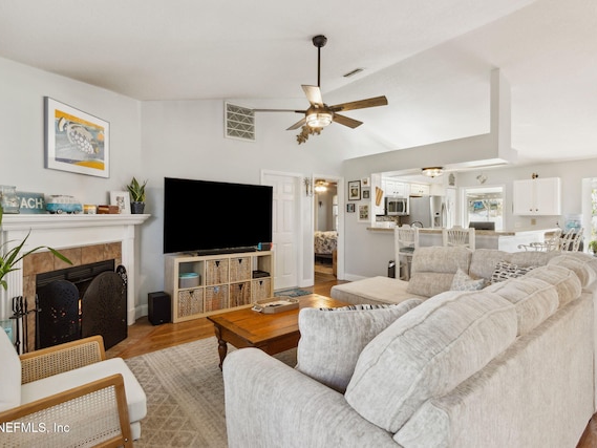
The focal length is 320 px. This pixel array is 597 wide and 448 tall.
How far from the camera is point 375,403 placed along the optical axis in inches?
33.7

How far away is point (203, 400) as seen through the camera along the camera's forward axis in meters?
2.17

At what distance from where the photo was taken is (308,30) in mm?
2552

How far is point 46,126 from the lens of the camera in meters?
2.66

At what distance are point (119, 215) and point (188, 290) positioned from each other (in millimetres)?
1204

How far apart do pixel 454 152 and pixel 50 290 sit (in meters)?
4.72

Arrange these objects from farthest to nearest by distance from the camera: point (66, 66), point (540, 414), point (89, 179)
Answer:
point (89, 179)
point (66, 66)
point (540, 414)

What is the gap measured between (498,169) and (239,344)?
7.74 meters

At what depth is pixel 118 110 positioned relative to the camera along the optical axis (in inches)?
136

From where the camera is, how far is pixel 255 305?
2.73 meters

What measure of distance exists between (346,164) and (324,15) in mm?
3948

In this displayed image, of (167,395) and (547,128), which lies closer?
(167,395)

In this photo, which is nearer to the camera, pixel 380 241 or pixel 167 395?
pixel 167 395

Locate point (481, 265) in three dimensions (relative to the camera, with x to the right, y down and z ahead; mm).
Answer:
(1664, 384, 2996)

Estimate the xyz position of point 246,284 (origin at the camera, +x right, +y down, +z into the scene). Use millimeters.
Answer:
(-718, 827, 4364)

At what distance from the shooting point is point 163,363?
2.71 m

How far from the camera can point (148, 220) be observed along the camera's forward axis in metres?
4.00

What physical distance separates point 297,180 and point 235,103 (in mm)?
1633

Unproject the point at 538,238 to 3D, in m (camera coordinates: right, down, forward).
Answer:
(4.26, 0.26, 5.86)

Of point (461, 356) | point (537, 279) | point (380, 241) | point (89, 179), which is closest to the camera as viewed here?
point (461, 356)

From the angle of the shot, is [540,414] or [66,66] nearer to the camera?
[540,414]

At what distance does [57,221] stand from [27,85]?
112 centimetres

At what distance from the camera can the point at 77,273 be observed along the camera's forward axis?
9.56ft
